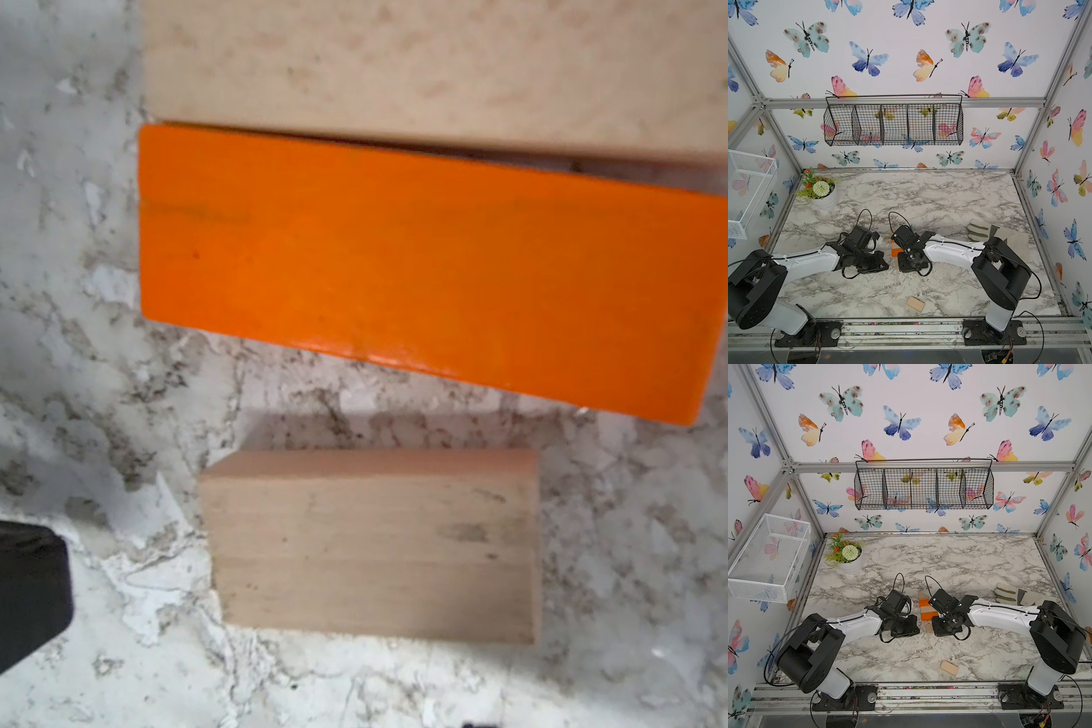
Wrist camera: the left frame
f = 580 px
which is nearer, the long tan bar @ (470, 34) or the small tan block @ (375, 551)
The long tan bar.

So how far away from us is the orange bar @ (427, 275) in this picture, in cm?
8.4 centimeters.

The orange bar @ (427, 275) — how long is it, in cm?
8.8 centimeters.

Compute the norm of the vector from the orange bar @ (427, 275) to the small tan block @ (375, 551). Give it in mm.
42 millimeters.

